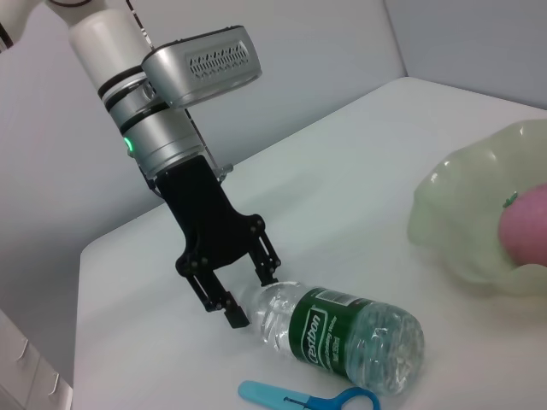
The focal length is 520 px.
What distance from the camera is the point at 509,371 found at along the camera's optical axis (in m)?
0.346

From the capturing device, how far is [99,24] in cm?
40.5

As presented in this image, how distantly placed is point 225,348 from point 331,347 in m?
0.148

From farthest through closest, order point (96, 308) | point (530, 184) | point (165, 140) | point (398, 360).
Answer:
point (96, 308) > point (530, 184) > point (165, 140) > point (398, 360)

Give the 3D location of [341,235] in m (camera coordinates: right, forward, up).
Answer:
(0.067, 0.556, -0.031)

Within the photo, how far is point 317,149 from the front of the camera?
30.21 inches

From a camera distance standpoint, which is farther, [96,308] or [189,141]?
[96,308]

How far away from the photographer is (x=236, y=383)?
43.4cm

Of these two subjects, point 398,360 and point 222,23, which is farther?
point 222,23

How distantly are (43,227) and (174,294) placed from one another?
0.321 m

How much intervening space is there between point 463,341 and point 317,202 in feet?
0.951

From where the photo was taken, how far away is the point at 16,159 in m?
0.740

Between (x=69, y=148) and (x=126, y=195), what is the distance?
0.111 metres

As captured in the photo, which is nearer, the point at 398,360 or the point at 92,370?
the point at 398,360

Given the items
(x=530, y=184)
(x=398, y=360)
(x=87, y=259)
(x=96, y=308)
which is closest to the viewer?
(x=398, y=360)

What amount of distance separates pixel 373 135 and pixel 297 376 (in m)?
0.413

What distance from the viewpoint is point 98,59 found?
40.6cm

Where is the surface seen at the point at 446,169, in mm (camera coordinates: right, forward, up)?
(155, 483, 34)

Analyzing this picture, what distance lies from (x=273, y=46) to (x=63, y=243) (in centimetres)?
44.7

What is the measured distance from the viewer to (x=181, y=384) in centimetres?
45.9

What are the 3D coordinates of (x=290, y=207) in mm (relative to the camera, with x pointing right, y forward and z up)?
(14, 651, -2)

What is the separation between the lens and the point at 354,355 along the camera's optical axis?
0.348m

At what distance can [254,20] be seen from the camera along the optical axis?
78.5cm
